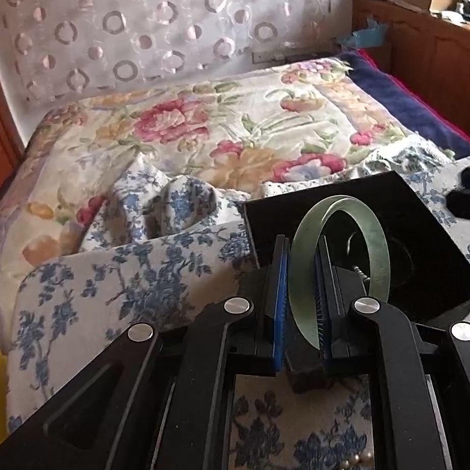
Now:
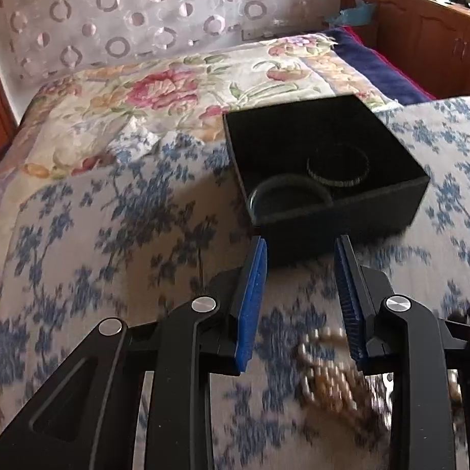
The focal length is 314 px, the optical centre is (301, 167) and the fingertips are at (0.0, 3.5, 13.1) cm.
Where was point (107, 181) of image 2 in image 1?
[111, 268]
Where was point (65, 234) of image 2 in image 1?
[70, 329]
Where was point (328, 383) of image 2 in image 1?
out of view
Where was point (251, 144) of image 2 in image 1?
[273, 230]
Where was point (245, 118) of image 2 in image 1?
[270, 206]
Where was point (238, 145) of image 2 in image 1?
[258, 233]
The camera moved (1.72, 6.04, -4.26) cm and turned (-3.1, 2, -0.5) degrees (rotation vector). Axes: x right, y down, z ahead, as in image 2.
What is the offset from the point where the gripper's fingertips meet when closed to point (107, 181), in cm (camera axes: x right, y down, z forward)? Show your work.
In image 1: (111, 268)
Lens distortion: too large to triangulate
Depth ≈ 27.0 cm
Right of the camera ≈ -19.4 cm
Down from the camera ≈ 1.5 cm
From the fingertips = (right, down, depth) − fingertips = (-19.4, 1.5, 27.0) − (0.0, 3.5, 13.1) = (-19.4, -2.0, 13.9) cm
Between the fingers? no
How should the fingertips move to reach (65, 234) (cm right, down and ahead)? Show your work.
In image 1: (70, 329)
Lens distortion: too large to triangulate
Depth ≈ 22.0 cm
Right of the camera ≈ -21.3 cm
Down from the camera ≈ 6.1 cm
From the fingertips = (right, down, depth) − fingertips = (-21.3, 6.1, 22.0) − (0.0, 3.5, 13.1) = (-21.3, 2.6, 8.9) cm
Between the fingers? no
